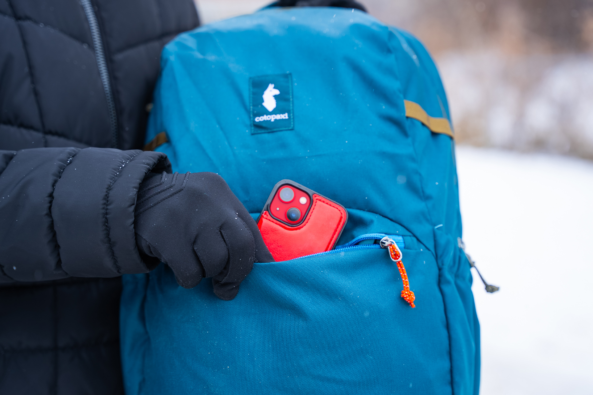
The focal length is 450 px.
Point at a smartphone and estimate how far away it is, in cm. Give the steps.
Pixel: (300, 221)
Endpoints: (257, 220), (345, 222)
Apparent span = sqrt((345 - 257)^2 + (222 - 220)^2) = 88 px
True span: about 9.3 cm
Depth = focal length * true span / apparent span = 450 * 9.3 / 88 = 47.6 cm
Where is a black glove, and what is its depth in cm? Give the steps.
Pixel: (197, 230)
Endpoints: (140, 186), (250, 271)
Apparent span = sqrt((250 - 140)^2 + (271 - 186)^2) = 139 px
True span: about 12.4 cm
Depth = focal length * true span / apparent span = 450 * 12.4 / 139 = 40.1 cm
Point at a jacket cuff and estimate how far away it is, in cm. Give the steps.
Pixel: (101, 211)
Endpoints: (85, 276), (116, 149)
Apparent span = sqrt((116 - 85)^2 + (276 - 149)^2) = 131 px
True span: about 11.3 cm
Depth = focal length * true span / apparent span = 450 * 11.3 / 131 = 38.8 cm
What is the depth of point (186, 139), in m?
0.519
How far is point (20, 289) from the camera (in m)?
0.492
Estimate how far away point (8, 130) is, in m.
0.476
